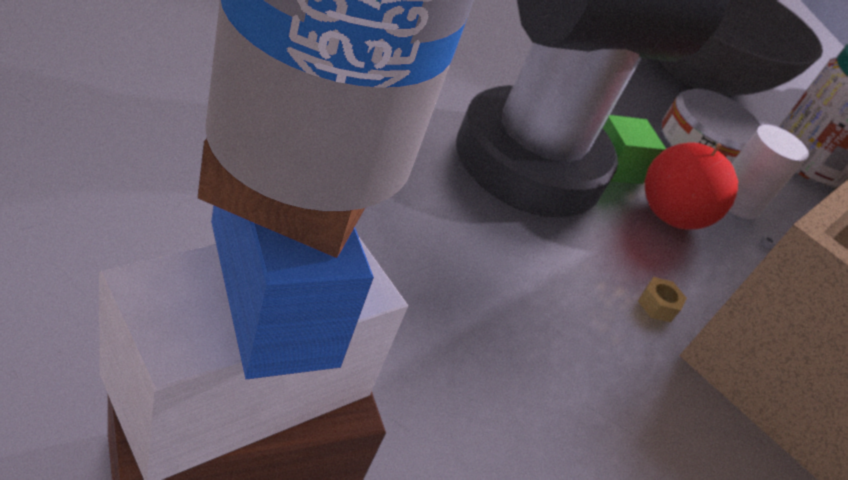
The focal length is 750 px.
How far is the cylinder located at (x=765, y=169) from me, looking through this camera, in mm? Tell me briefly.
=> 587mm from the camera.
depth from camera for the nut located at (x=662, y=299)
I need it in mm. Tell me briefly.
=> Depth: 494mm.
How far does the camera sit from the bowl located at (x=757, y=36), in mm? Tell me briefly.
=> Depth: 813mm.
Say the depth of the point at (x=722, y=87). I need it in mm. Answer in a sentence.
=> The camera is 725mm from the point at (x=722, y=87).
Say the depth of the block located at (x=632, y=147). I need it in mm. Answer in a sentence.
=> I'd say 576mm.
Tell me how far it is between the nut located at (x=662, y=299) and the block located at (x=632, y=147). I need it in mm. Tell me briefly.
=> Around 137mm.
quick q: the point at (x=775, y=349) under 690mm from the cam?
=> Yes.
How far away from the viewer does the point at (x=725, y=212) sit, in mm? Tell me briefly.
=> 553mm, roughly.
